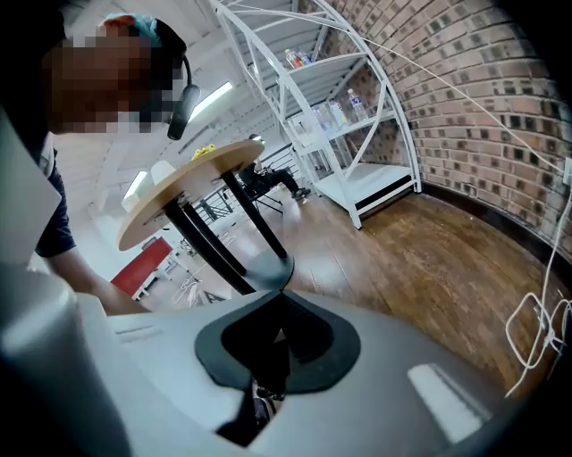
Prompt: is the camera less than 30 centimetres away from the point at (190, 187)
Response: No.

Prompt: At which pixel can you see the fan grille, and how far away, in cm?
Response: No fan grille in view.

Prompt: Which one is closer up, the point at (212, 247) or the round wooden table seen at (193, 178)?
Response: round wooden table seen at (193, 178)

